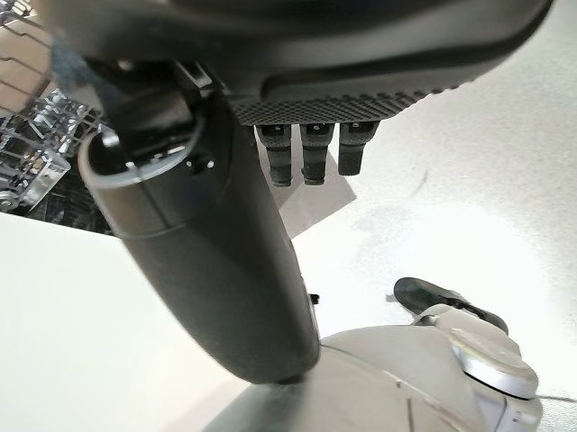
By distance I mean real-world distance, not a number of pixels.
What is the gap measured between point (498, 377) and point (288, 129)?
0.766 ft

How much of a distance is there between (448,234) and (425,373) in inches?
21.55

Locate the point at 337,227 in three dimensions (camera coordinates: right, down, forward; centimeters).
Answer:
(14.6, 0.6, 76.6)

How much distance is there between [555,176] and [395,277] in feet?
1.217

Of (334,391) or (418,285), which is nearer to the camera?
(334,391)

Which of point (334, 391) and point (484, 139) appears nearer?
point (334, 391)

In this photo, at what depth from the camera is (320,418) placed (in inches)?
3.24

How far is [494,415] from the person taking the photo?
0.182m

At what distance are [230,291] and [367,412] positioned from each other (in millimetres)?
65

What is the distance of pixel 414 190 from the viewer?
2.201 ft

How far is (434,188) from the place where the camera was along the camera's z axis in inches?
25.48

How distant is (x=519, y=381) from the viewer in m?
0.201

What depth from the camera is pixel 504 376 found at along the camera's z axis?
20.0 cm

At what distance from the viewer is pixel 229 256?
6.1 cm

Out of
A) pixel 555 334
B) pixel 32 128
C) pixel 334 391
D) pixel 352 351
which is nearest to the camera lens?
pixel 334 391

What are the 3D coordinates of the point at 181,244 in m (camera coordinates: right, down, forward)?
(-0.021, 0.004, 0.056)

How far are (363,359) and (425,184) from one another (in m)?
0.632

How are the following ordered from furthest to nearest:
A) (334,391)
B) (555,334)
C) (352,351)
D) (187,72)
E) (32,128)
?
(32,128)
(555,334)
(352,351)
(334,391)
(187,72)

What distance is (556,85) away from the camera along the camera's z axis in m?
0.578

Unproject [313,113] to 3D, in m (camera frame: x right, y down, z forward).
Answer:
(0.009, -0.035, 0.084)

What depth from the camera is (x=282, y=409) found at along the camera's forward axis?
8.7cm

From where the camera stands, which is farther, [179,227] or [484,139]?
[484,139]
